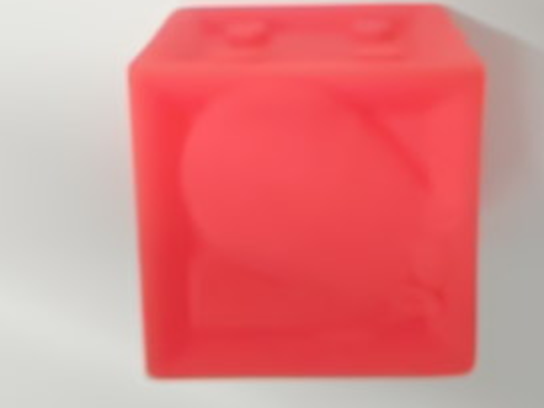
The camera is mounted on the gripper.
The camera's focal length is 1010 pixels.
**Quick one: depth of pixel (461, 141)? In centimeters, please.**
Its depth is about 15.3 cm.

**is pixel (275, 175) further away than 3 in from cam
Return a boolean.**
true

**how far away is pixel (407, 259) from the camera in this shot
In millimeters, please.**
160 mm from the camera.

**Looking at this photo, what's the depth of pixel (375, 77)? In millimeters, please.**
150 mm.

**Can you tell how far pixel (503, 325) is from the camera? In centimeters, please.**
Depth: 22.0 cm.

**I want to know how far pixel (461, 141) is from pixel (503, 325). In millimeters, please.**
Somewhere around 78 mm.

